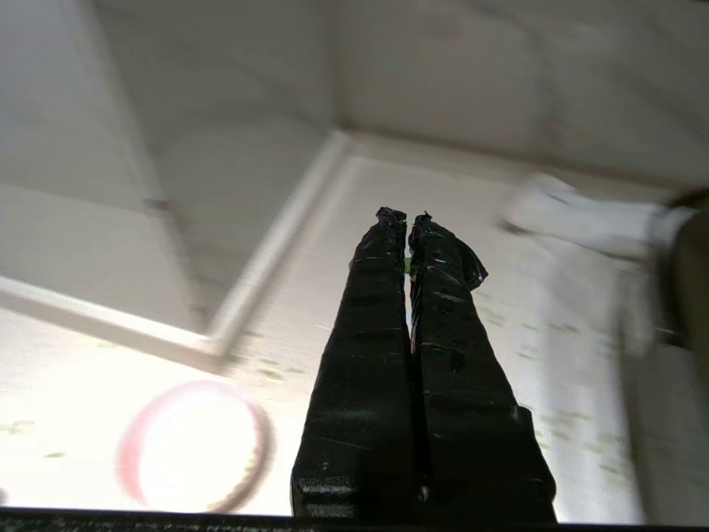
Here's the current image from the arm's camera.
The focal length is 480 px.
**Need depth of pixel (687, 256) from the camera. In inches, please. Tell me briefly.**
Roughly 13.5 inches from the viewpoint.

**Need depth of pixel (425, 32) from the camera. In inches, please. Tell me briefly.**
Roughly 21.1 inches from the viewpoint.

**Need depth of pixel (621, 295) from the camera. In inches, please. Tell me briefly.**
Roughly 20.2 inches from the viewpoint.

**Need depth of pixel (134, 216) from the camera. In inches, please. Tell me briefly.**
Roughly 13.7 inches from the viewpoint.

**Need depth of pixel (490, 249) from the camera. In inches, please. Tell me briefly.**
Roughly 21.7 inches from the viewpoint.

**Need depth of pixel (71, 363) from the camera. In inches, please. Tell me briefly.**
Roughly 18.4 inches from the viewpoint.

